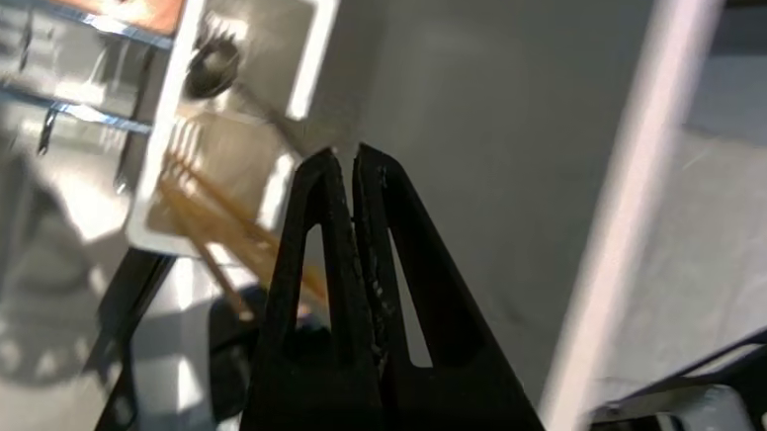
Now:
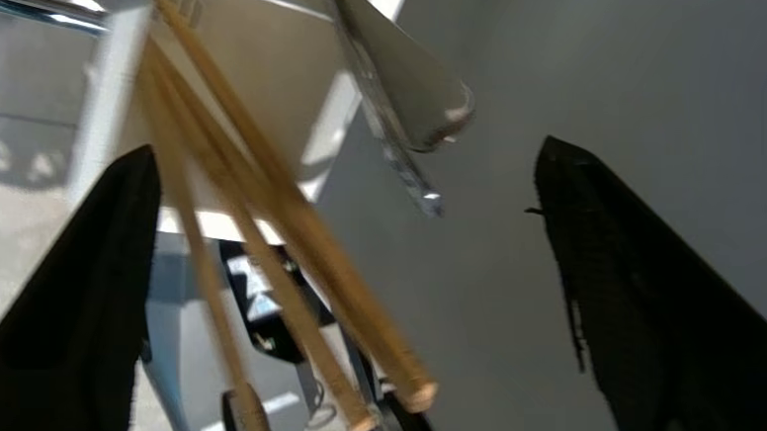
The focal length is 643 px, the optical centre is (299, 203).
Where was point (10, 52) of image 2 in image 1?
[29, 264]
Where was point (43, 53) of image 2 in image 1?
[57, 264]
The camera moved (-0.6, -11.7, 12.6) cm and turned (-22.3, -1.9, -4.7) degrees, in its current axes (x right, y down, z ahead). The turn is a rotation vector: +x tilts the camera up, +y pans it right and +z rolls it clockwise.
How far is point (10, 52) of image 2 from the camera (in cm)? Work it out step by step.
Same point in image 1: (29, 264)
Lens distortion: small
Corrected for the turn = (29, 264) rotated by (22.3, 1.9, 4.7) degrees = (48, -14)
Shift in y = -14 - 52 = -66 px
Pixels from centre = -14 - 203 = -217 px
Depth = (focal length * move down - pixels from centre * move ahead) / shift = (643 * (-11.7) - (-217) * 12.6) / (-66) = (-7523.1 - (-2734.2)) / (-66) = -4788.9 / (-66) = 72.6 cm
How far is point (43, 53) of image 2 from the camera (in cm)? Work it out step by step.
Same point in image 1: (57, 264)
Lens distortion: small
Corrected for the turn = (57, 264) rotated by (22.3, 1.9, 4.7) degrees = (77, -12)
Shift in y = -12 - 53 = -65 px
Pixels from centre = -12 - 203 = -215 px
Depth = (focal length * move down - pixels from centre * move ahead) / shift = (643 * (-11.7) - (-215) * 12.6) / (-65) = (-7523.1 - (-2709)) / (-65) = -4814.1 / (-65) = 74.1 cm
